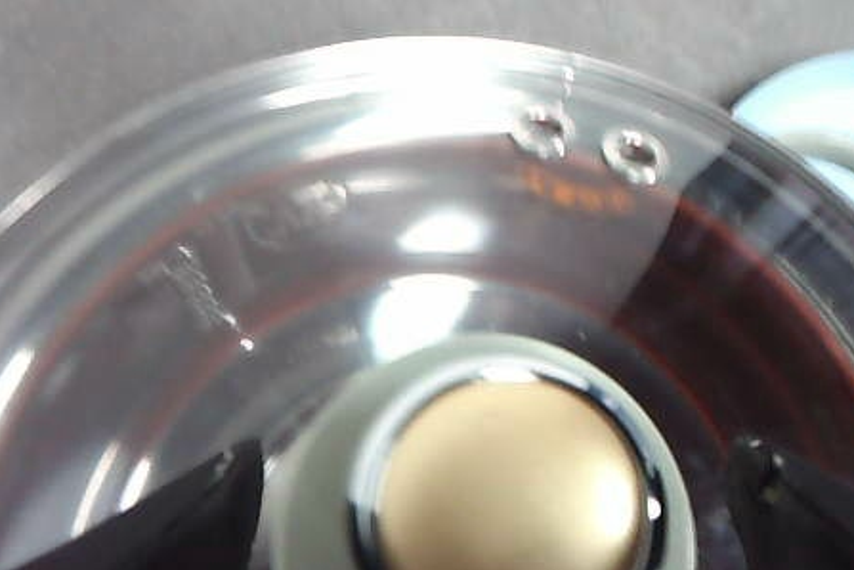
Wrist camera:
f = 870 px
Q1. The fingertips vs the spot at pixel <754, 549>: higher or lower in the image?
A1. higher

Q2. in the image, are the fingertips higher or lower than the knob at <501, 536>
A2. higher

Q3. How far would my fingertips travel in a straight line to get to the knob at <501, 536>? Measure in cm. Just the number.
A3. 2.2

